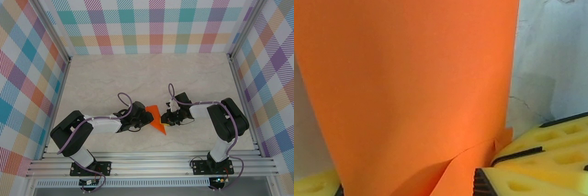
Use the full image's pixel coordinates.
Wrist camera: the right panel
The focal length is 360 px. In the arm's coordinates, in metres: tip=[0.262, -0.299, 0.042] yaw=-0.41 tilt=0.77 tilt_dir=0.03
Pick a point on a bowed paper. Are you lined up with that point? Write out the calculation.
Bowed paper: at (399, 12)
Spot straight below the gripper: (381, 166)
Error right in the image ≈ 0.008 m
Error up in the image ≈ 0.044 m
Image right, in the arm's axes = (cos(yaw), sin(yaw)) = (cos(-0.41), sin(-0.41)) = (0.917, -0.399)
Image up, in the arm's axes = (-sin(yaw), cos(yaw)) = (0.399, 0.917)
Move = error right * image right + error up * image up = 0.008 * (0.917, -0.399) + 0.044 * (0.399, 0.917) = (0.025, 0.037) m
Goal = tip + move = (0.262, -0.299) + (0.025, 0.037) = (0.287, -0.262) m
Distance to move = sqrt(0.025^2 + 0.037^2) = 0.045 m
Lined up (within 0.02 m)? 0.045 >= 0.02, so no
